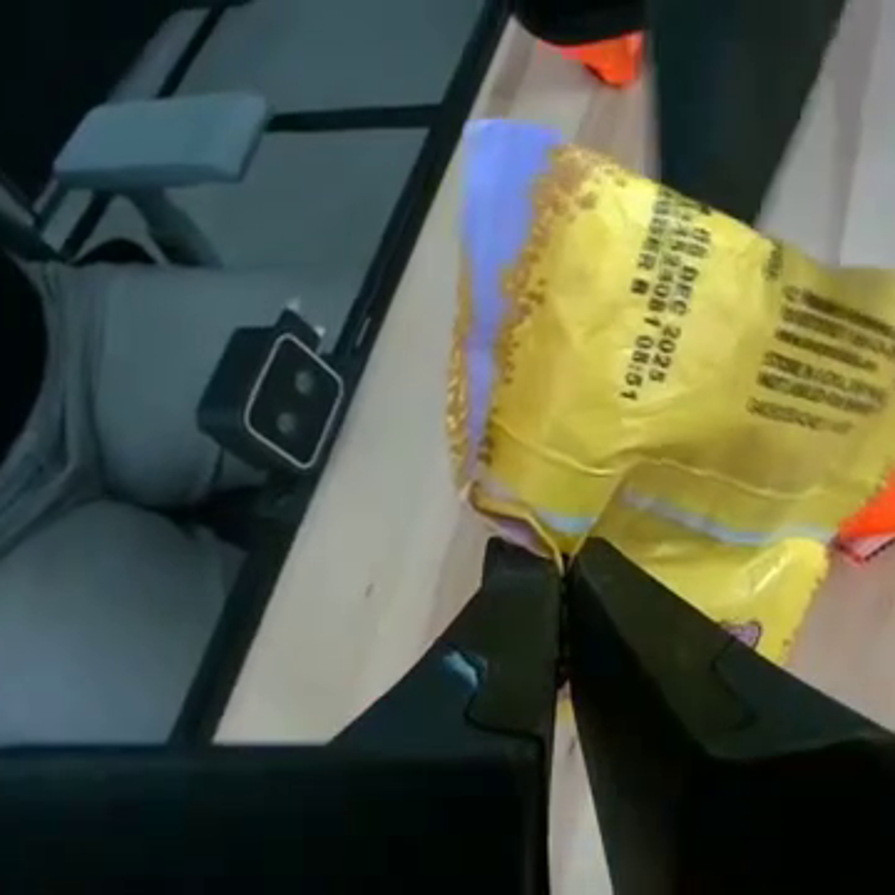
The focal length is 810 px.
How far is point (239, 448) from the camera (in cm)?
30.8
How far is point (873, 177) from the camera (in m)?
0.309
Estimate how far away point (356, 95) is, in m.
1.952
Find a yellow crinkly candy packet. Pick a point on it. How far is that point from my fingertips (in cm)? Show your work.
Where the fingertips would meet: pixel (578, 580), depth ≈ 10.9 cm
Yellow crinkly candy packet: pixel (704, 408), depth ≈ 9.9 cm
Forward = object depth - fingertip depth = 9.9 - 10.9 = -1.0 cm
Right of the fingertips ≈ 1.4 cm
Down from the fingertips ≈ -2.3 cm
Total distance = √(forward² + right² + down²) = √((-1.0)² + 1.4² + (-2.3)²) = 2.9 cm
